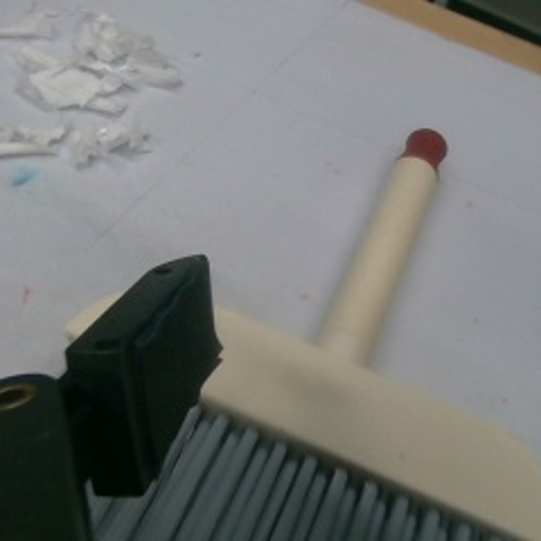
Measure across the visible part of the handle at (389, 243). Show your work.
Real span ≈ 2.1 cm
Edge pixels: (365, 234), (409, 252)
Span in pixels = √((409 − 365)² + (252 − 234)²) = 48 px
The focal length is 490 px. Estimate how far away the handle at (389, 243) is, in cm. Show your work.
Depth = focal length × real span ÷ span in pixels = 490 × 2.1 ÷ 48 = 21.4 cm
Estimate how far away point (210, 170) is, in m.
0.232
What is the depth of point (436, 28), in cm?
40.2
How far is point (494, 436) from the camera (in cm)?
15.5
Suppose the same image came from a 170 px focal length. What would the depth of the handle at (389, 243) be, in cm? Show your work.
Depth = focal length × real span ÷ span in pixels = 170 × 2.1 ÷ 48 = 7.4 cm
